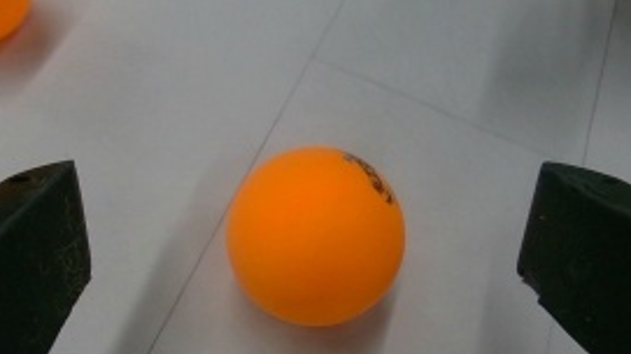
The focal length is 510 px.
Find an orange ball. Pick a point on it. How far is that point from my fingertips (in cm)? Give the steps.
Where the fingertips would meet: pixel (294, 208), depth ≈ 10.8 cm
Orange ball: pixel (315, 215), depth ≈ 9.8 cm
Forward = object depth − fingertip depth = 9.8 − 10.8 = -1.0 cm
Right of the fingertips ≈ 0.4 cm
Down from the fingertips ≈ 0.2 cm
Distance = √(forward² + right² + down²) = √((-1.0)² + 0.4² + 0.2²) = 1.1 cm
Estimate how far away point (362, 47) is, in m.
0.171
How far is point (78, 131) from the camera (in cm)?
14.7
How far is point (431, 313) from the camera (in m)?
0.133
